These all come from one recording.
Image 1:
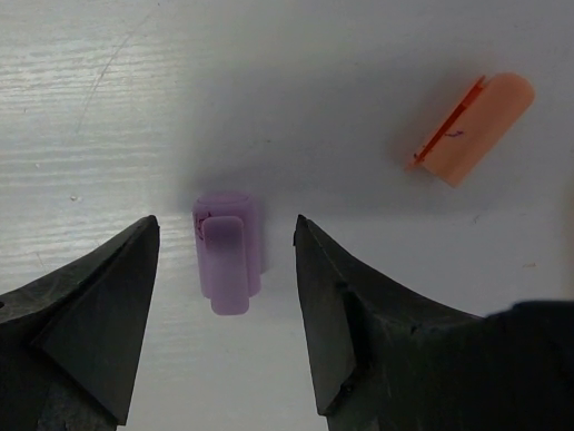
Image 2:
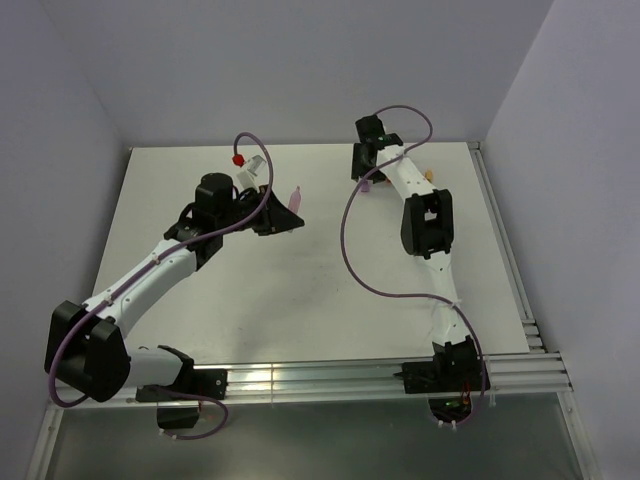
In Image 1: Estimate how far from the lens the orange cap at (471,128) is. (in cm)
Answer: roughly 13.9 centimetres
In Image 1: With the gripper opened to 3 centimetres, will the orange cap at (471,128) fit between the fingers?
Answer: yes
